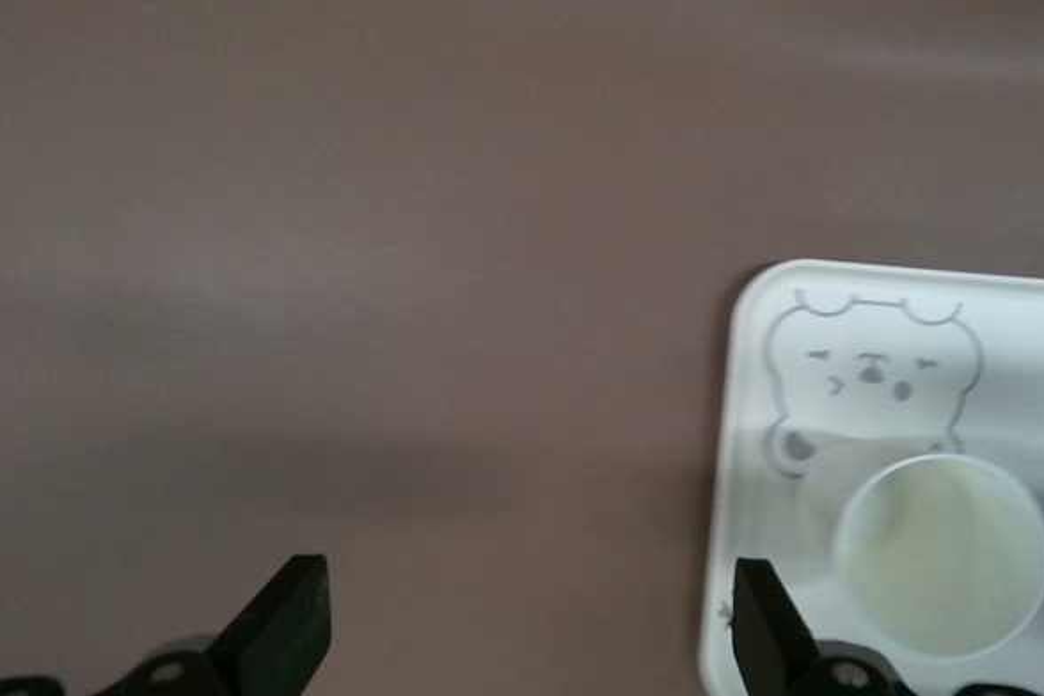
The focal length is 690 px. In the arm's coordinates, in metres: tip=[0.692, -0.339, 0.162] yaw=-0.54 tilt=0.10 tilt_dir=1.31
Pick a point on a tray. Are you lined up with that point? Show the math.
Tray: pixel (767, 522)
Where the gripper would land: (563, 466)
Offset right in the image: about 0.098 m
Offset up in the image: about -0.027 m
Image right, in the arm's axes = (cos(yaw), sin(yaw)) = (cos(-0.54), sin(-0.54)) = (0.858, -0.514)
Image up, in the arm's axes = (-sin(yaw), cos(yaw)) = (0.514, 0.858)
Move = offset right * image right + offset up * image up = 0.098 * (0.858, -0.514) + (-0.027) * (0.514, 0.858) = (0.070, -0.074) m
Goal = tip + move = (0.692, -0.339) + (0.070, -0.074) = (0.762, -0.413) m
Distance to move = sqrt(0.070^2 + (-0.074)^2) = 0.102 m
Lined up (within 0.02 m)? 0.102 >= 0.02, so no
